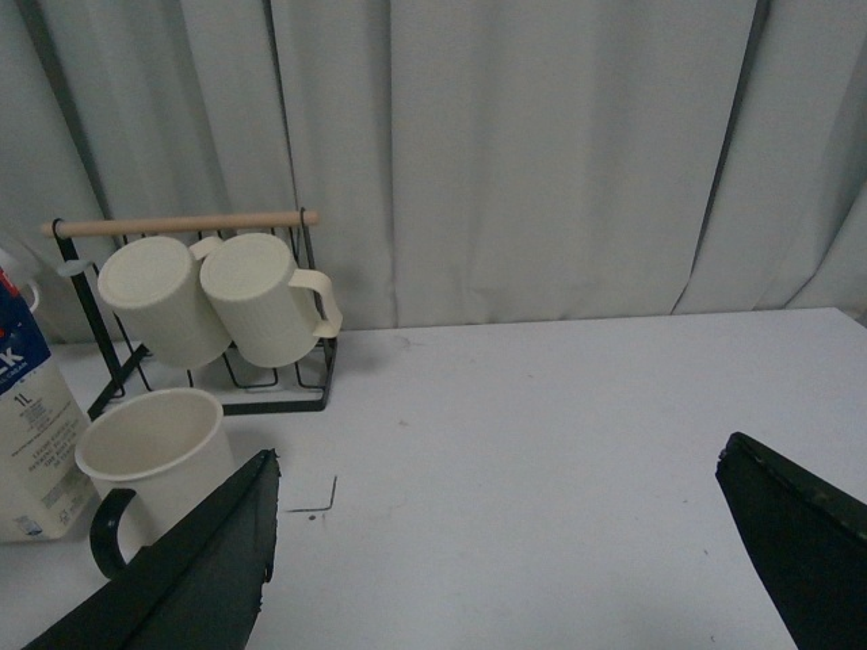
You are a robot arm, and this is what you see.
Q1. If the robot turns its camera a little to the right, does the cup move toward the middle of the view?
A1. no

Q2. If the picture stays fixed, which way must the frame move to put the cup in the centre, left or right?
A2. left

